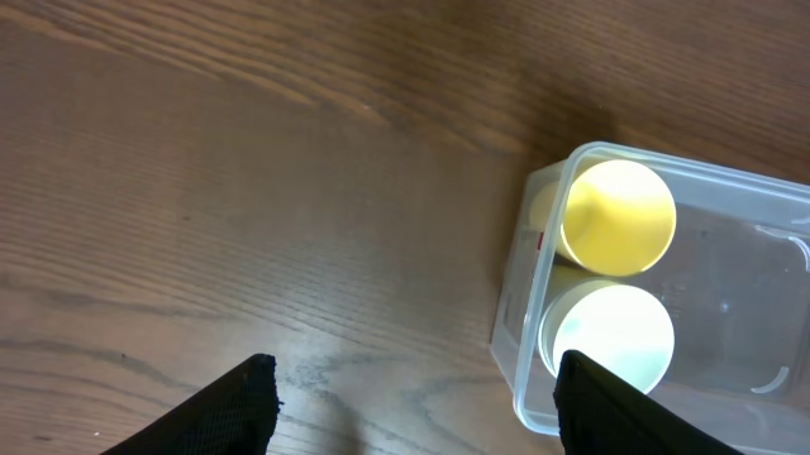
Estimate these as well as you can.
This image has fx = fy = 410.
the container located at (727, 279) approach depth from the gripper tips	24 centimetres
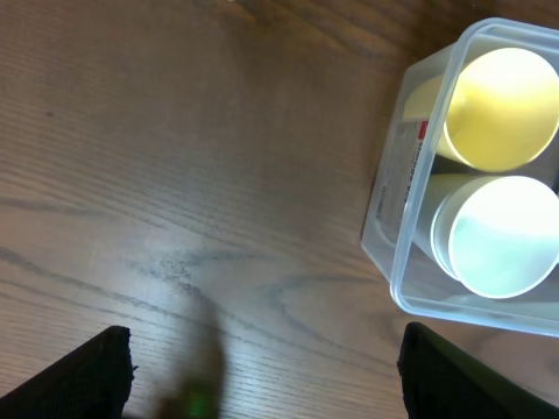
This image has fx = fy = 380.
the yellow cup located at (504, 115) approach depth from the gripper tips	20 centimetres
